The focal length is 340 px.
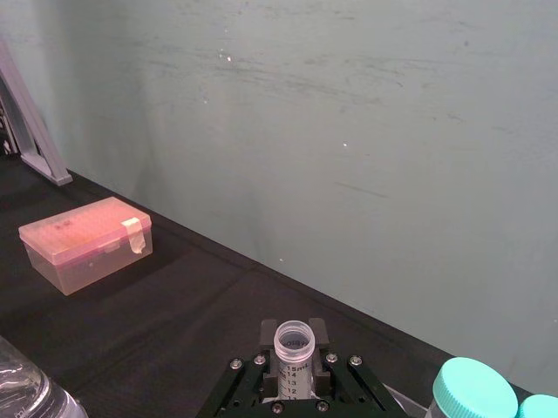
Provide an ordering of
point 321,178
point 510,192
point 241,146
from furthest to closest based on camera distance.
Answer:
point 241,146 > point 321,178 > point 510,192

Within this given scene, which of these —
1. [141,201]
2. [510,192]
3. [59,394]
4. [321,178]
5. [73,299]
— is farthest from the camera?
[141,201]

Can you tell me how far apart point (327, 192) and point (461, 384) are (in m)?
0.62

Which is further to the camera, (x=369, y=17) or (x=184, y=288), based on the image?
(x=369, y=17)

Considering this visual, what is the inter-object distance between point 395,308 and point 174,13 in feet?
2.88

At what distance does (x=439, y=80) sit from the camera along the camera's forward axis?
0.56 metres

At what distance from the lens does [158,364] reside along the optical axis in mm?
315

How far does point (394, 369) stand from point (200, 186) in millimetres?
789

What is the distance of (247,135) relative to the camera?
836 mm

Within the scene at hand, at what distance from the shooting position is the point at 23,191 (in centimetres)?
57.0

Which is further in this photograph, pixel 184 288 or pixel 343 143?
pixel 343 143

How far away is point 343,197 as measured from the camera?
747mm

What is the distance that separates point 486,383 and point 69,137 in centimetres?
156.1

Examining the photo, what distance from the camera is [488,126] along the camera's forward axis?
54.2 centimetres

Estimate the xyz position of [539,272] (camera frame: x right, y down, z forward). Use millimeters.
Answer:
(446, 107, 581)

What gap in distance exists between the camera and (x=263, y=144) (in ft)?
2.68

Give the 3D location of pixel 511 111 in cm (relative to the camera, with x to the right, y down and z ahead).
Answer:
(35.5, -14.9, 51.7)

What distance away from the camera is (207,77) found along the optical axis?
842 mm

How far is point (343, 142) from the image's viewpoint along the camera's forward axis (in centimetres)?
70.0

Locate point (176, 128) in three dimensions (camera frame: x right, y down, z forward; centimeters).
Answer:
(-28.6, -23.0, 96.9)

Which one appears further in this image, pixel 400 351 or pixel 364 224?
pixel 364 224

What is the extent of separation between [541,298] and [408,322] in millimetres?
267

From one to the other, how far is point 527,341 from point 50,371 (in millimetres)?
763
